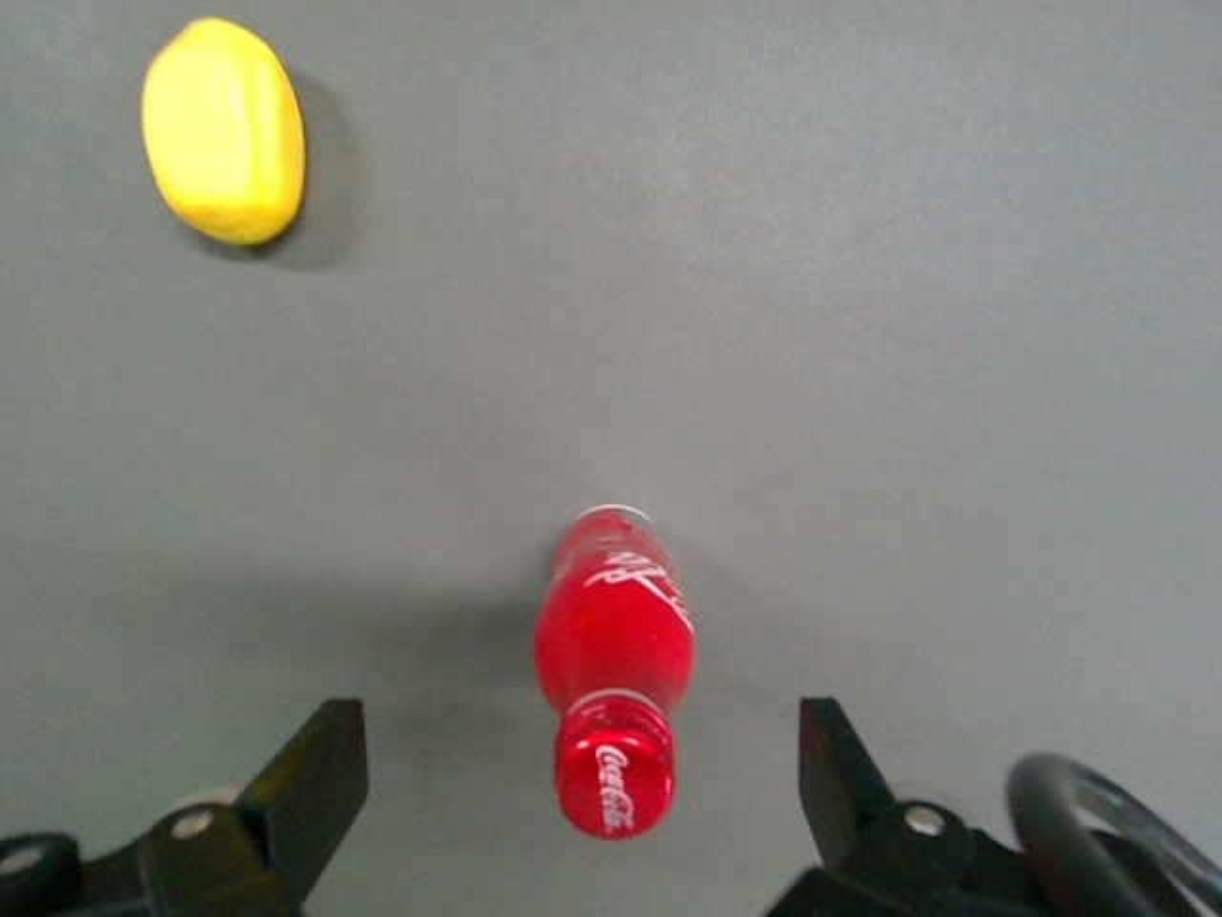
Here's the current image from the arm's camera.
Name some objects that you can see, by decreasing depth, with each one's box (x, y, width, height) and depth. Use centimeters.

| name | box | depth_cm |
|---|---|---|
| yellow lemon | [141, 19, 165, 226] | 27.1 |
| red coca-cola bottle | [535, 506, 160, 333] | 19.9 |

